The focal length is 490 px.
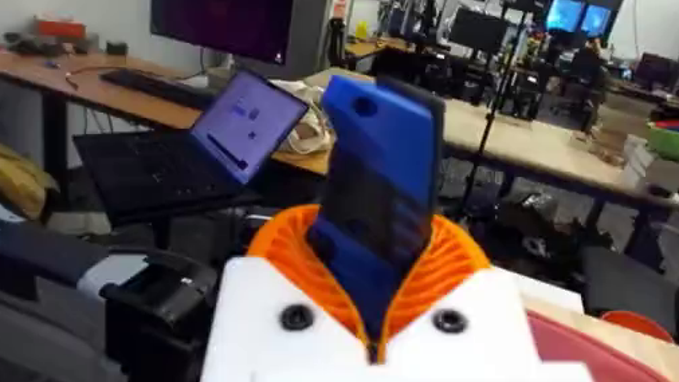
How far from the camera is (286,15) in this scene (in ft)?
5.647

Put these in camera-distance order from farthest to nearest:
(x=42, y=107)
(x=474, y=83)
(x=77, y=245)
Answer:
(x=474, y=83), (x=42, y=107), (x=77, y=245)

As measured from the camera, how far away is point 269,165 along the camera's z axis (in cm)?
145.3

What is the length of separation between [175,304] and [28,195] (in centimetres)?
133.4

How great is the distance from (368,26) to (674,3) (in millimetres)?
3306

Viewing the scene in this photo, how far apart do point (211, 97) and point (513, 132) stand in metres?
1.352

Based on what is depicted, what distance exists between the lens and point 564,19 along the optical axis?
17.444 feet

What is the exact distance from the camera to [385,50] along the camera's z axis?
3746 millimetres

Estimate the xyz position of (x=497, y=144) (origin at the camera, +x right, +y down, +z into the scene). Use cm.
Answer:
(65.1, -19.4, 199.9)

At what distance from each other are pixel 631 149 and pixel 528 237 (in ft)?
1.859

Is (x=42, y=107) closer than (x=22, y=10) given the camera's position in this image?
No

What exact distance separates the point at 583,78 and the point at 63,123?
4194 millimetres

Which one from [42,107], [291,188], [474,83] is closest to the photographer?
[291,188]

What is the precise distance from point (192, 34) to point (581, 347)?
1.779 meters

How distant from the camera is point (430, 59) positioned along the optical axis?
10.283ft

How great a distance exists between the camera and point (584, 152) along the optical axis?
7.019 ft

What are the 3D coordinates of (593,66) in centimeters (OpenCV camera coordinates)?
(242.1, -119.1, 455.0)

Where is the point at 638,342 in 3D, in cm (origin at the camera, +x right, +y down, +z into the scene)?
(47.6, 24.2, 76.7)

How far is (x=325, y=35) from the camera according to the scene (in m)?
2.999

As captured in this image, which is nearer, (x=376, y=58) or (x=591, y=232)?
(x=591, y=232)

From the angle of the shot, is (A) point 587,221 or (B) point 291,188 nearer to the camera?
(B) point 291,188

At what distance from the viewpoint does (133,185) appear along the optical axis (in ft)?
2.916

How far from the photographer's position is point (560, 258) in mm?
2099
